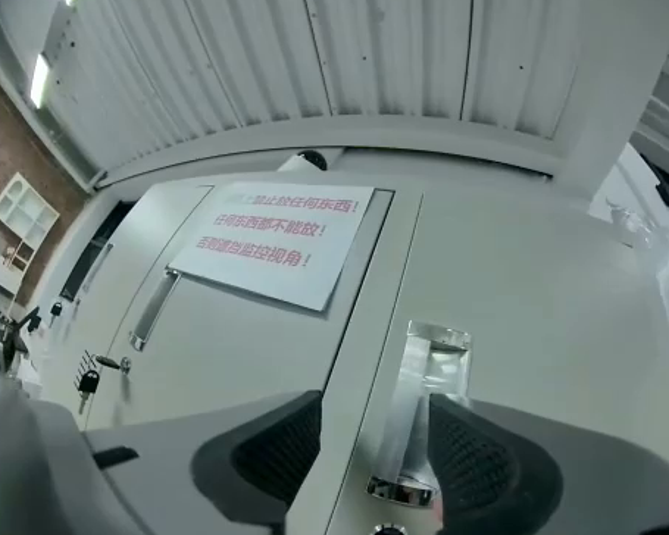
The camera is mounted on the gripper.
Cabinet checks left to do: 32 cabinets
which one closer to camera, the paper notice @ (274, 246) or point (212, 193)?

the paper notice @ (274, 246)

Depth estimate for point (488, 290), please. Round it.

6 inches

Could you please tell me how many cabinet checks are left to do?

There are 32 cabinets left to check.

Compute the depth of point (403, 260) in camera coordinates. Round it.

7 inches

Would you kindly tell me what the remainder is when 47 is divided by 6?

The remainder is 5.

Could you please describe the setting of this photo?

It is an indoor space with pale cabinets beneath a white corrugated panel.

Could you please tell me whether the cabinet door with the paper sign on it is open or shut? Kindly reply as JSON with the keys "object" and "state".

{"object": "cabinet door", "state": "shut"}

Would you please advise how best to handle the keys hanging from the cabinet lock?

Turn gently, without bending them.

